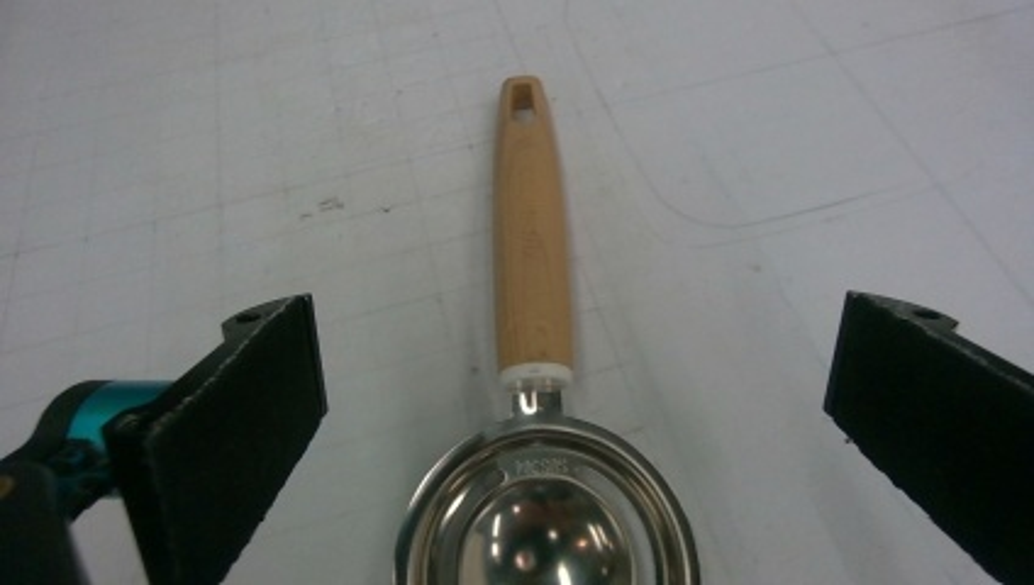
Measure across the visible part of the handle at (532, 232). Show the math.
True size ≈ 2.1 cm
Opposite edges: (496, 232), (564, 232)
Size in pixels = 564 - 496 = 68 px
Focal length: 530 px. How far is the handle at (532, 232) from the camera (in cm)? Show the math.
Depth = focal length × true size / size in pixels = 530 × 2.1 / 68 = 16.4 cm
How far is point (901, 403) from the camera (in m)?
0.075
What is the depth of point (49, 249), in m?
0.188
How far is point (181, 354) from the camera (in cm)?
16.8
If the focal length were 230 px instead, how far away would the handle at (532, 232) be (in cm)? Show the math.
Depth = focal length × true size / size in pixels = 230 × 2.1 / 68 = 7.1 cm
